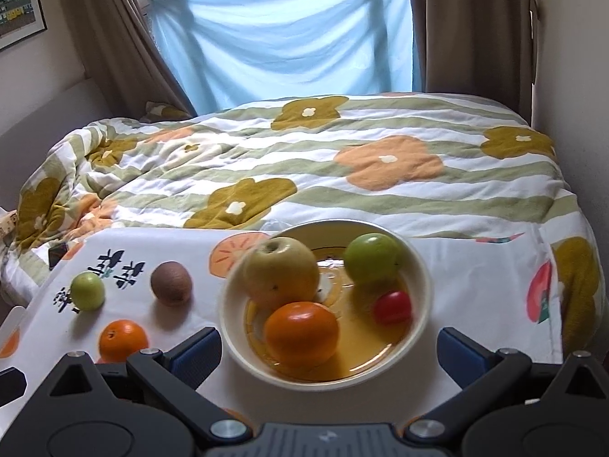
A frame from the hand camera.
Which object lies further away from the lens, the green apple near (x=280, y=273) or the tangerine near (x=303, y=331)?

the green apple

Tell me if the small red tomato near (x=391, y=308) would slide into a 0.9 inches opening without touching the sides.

nope

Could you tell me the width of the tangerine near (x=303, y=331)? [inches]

roughly 2.4 inches

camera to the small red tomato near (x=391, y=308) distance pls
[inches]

roughly 11.4 inches

